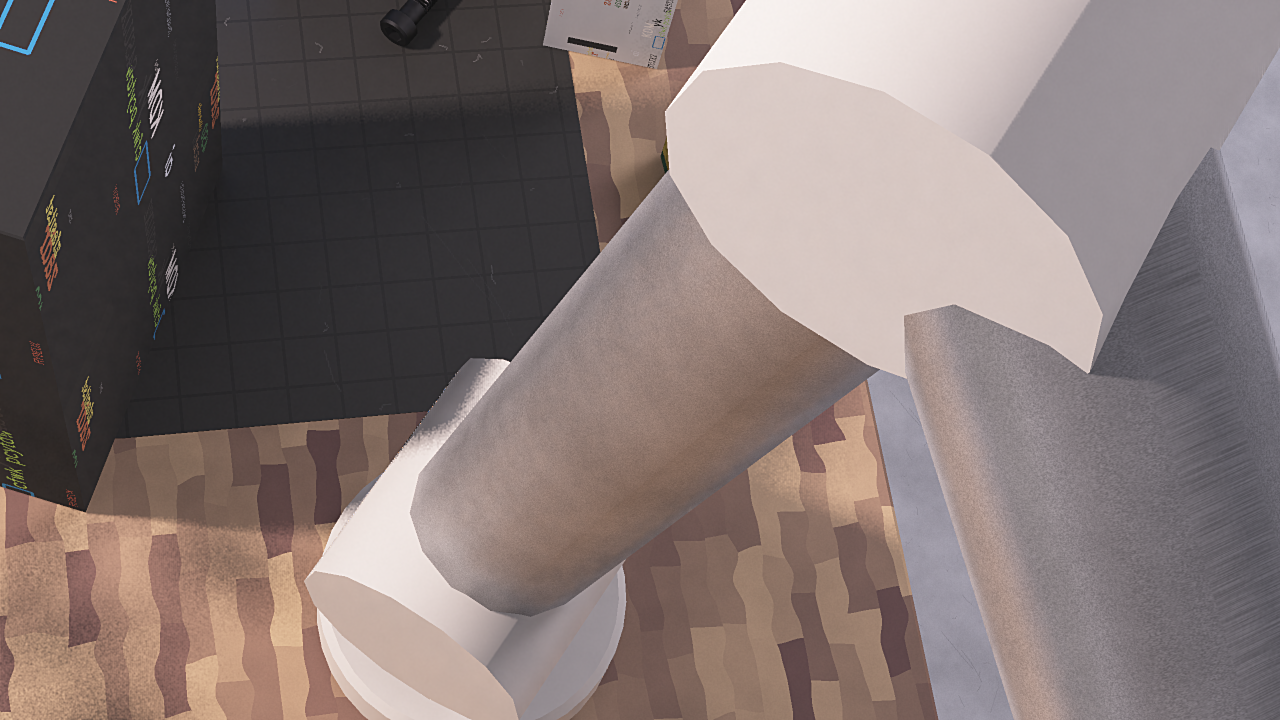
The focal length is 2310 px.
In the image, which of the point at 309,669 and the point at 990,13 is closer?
the point at 990,13

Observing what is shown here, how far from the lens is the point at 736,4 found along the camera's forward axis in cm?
124.2

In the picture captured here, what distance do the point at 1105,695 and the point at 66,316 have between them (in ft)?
1.722

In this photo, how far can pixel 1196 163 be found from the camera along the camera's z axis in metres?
0.501

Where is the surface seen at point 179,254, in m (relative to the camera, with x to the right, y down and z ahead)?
(-0.222, -0.051, 1.115)

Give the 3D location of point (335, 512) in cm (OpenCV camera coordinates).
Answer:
(-14.5, 7.2, 109.9)

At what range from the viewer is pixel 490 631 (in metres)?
0.933

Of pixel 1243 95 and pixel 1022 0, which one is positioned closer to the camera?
pixel 1022 0

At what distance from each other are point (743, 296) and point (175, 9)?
42.3 centimetres

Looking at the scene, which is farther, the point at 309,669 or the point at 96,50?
the point at 309,669

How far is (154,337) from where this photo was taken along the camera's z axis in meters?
1.117

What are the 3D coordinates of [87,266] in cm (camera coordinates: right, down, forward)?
(-22.1, -3.7, 92.5)

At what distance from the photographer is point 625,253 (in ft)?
2.184

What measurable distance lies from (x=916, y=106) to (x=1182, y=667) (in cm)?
14.5

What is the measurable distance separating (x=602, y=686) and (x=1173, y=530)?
60.7cm

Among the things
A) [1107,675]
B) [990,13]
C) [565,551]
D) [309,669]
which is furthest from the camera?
[309,669]

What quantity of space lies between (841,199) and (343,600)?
517mm

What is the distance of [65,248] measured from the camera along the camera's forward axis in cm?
87.8

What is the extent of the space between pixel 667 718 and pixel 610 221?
25.9 centimetres

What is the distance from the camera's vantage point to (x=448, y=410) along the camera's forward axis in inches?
38.66

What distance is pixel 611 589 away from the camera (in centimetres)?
106.7

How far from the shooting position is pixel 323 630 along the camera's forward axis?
1044mm

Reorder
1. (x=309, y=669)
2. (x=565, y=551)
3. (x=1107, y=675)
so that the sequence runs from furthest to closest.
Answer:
(x=309, y=669) → (x=565, y=551) → (x=1107, y=675)
